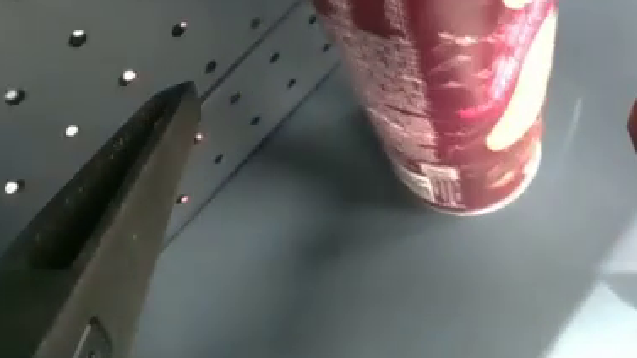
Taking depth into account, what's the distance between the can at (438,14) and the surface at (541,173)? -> 15.7 centimeters
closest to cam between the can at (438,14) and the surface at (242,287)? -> the can at (438,14)
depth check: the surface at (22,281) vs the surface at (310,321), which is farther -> the surface at (310,321)
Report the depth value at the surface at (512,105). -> 14.8 centimeters
